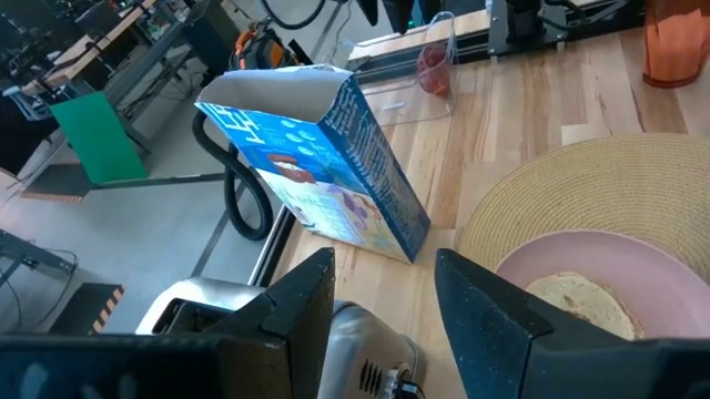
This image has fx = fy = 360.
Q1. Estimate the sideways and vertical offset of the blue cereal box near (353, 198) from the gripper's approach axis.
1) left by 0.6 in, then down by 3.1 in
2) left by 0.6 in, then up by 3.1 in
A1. 1)

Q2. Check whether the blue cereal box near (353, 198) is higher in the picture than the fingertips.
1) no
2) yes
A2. 2)

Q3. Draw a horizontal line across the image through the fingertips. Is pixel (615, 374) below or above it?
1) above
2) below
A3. 2)

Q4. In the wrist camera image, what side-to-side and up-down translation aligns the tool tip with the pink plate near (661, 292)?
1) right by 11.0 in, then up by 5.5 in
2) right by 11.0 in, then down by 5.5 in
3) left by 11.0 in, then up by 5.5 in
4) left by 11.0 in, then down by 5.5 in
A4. 2)

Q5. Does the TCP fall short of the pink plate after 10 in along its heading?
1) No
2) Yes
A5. 1)

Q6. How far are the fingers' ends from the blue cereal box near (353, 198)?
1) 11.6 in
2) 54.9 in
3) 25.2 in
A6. 1)

